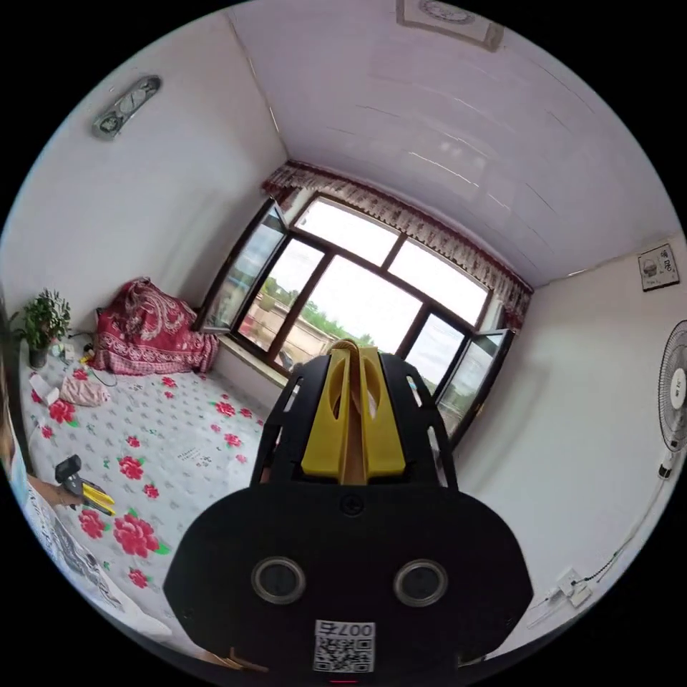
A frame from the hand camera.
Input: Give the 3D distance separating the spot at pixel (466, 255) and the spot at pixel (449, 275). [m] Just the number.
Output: 0.299
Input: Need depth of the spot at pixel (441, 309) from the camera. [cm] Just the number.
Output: 182.4
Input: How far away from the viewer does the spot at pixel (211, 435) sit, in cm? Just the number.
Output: 99.1
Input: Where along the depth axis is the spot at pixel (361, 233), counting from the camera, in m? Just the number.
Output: 1.885
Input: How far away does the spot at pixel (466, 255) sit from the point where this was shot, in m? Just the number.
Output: 1.582
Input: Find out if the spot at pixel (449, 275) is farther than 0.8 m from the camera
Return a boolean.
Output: true
